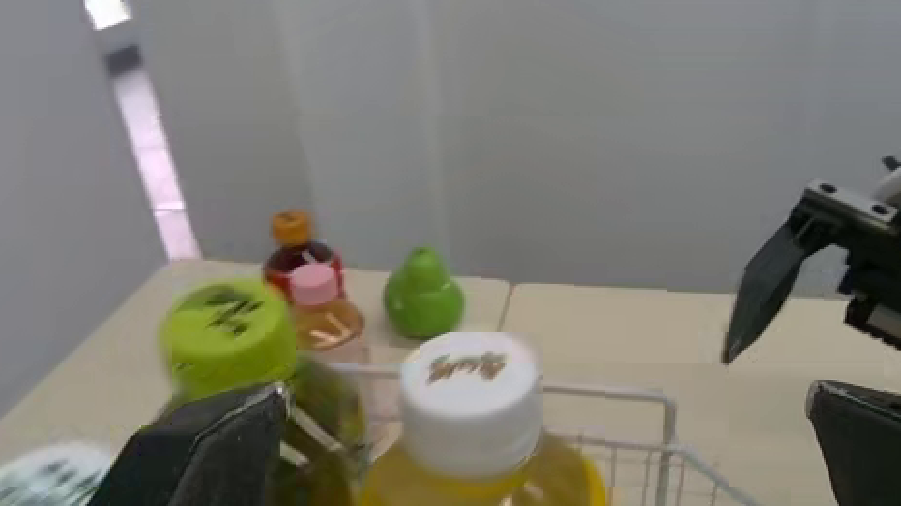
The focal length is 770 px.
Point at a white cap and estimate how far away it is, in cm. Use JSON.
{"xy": [470, 385], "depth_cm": 16.2}
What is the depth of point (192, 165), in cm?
97.2
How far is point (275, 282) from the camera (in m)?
0.575
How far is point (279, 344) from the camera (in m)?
0.188
